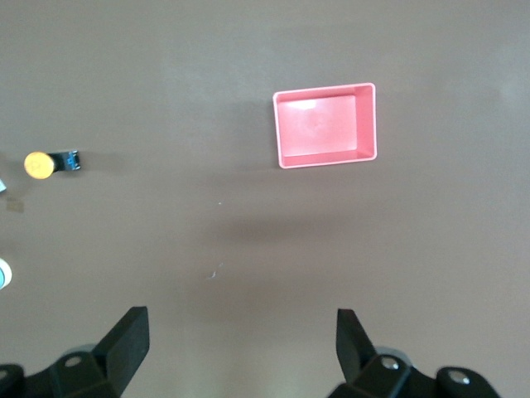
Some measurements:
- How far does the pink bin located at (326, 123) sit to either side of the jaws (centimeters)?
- right by 11.3 cm
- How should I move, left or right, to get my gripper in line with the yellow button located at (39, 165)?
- left
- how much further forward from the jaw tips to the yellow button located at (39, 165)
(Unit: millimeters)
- 307 mm
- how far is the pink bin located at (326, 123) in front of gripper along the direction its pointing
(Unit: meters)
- 0.382 m
